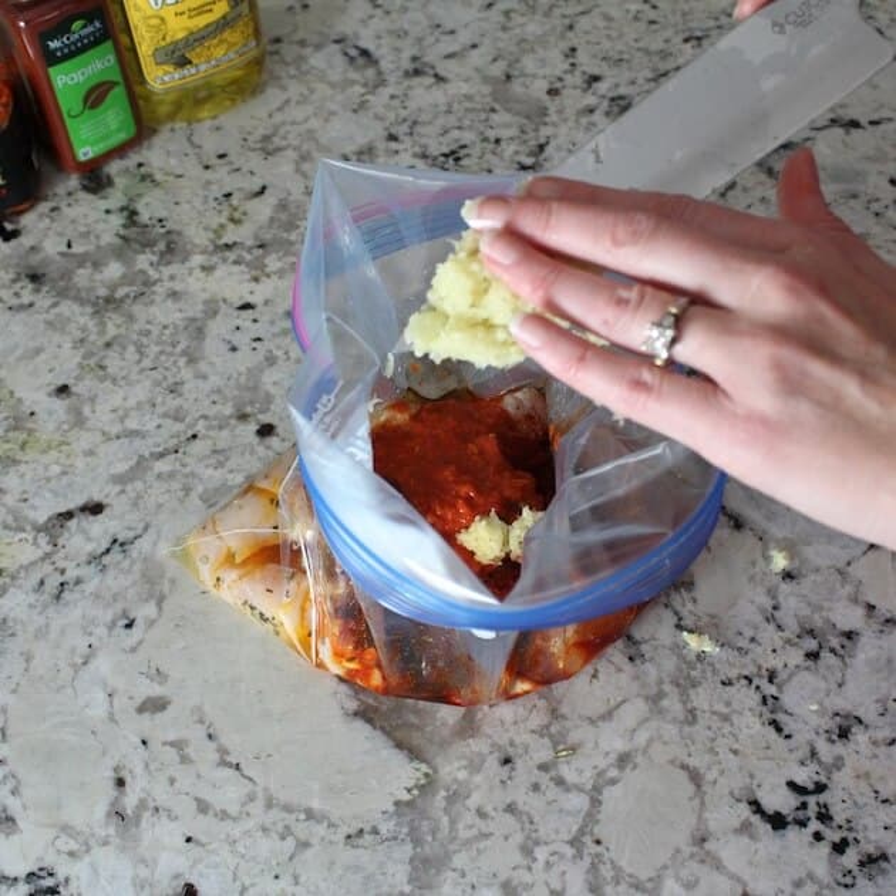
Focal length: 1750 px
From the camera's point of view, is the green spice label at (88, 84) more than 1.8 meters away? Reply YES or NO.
NO
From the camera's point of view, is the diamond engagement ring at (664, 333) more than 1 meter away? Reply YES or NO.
NO
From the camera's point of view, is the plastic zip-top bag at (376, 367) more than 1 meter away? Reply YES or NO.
NO
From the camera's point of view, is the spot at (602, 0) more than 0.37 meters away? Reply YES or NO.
YES
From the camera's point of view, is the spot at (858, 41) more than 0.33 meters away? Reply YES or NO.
YES
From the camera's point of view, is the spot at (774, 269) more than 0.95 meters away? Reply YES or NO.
NO
